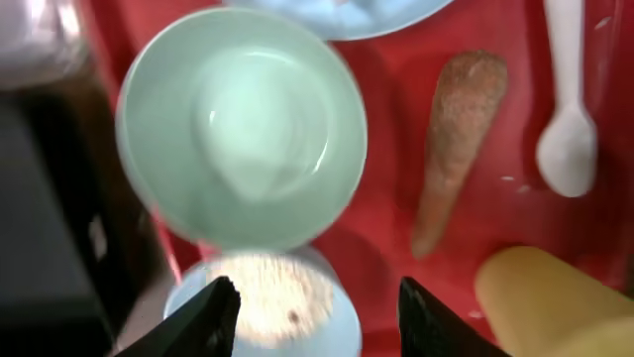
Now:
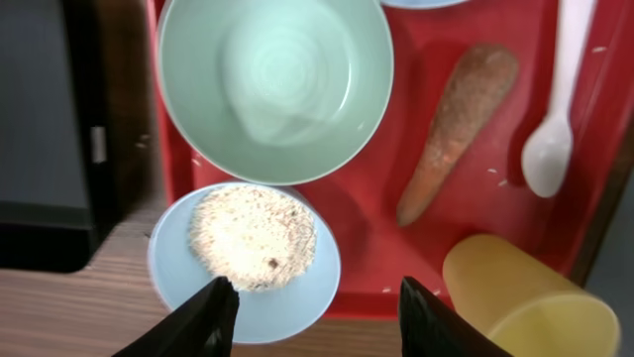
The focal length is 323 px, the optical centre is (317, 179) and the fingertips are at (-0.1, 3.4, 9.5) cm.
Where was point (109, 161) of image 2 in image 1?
[112, 250]
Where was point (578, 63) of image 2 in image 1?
[579, 48]
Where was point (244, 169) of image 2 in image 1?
[244, 234]
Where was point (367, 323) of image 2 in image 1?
out of view
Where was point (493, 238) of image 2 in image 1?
[526, 250]
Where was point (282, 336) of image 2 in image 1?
out of view
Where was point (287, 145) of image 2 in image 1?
[281, 197]
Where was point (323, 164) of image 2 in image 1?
[322, 211]
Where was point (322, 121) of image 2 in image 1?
[311, 166]
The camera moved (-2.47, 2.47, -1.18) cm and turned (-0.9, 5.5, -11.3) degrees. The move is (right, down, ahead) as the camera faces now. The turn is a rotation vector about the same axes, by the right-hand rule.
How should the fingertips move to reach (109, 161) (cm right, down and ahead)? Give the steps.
In image 1: (112, 250)
Lens distortion: small
Corrected for the turn = (112, 250) rotated by (0.9, -5.5, 11.3) degrees = (56, 202)
Shift in x = 56 - 109 = -53 px
Pixels from centre = 56 - 317 = -261 px
Depth = (focal length × move right - pixels from centre × move ahead) / shift = (323 × (-2.47) - (-261) × (-1.18)) / (-53) = (-797.81 - 307.98) / (-53) = -1105.79 / (-53) = 20.9 cm
Right of the camera = (x - centre x) × depth / focal length = (109 - 317) × 20.9 / 323 = -13.5 cm
Down from the camera = (y - centre y) × depth / focal length = (161 - 179) × 20.9 / 323 = -1.2 cm
From the fingertips = (right, down, depth) - fingertips = (-13.5, -1.2, 20.9) - (-0.1, 3.4, 9.5) = (-13.4, -4.6, 11.4) cm
Between the fingers? no
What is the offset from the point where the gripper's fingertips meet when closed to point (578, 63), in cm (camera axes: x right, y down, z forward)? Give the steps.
In image 1: (579, 48)
Lens distortion: small
Corrected for the turn = (579, 48) rotated by (0.9, -5.5, 11.3) degrees = (551, 99)
Shift in y = 99 - 63 = 36 px
Pixels from centre = 99 - 179 = -80 px
Depth = (focal length × move down - pixels from centre × move ahead) / shift = (323 × 2.47 - (-80) × (-1.18)) / 36 = (797.81 - 94.4) / 36 = 703.41 / 36 = 19.5 cm
Right of the camera ≈ 16.0 cm
Down from the camera ≈ -7.1 cm
From the fingertips = (right, down, depth) - fingertips = (16.0, -7.1, 19.5) - (-0.1, 3.4, 9.5) = (16.1, -10.5, 10.0) cm
Between the fingers? no
